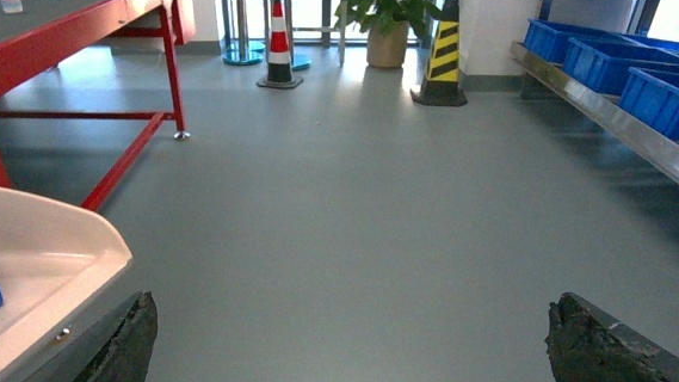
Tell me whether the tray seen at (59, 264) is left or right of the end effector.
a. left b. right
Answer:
a
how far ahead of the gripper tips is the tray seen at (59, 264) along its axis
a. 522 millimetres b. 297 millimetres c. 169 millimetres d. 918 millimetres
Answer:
c
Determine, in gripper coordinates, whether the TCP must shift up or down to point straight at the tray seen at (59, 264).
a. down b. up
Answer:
a
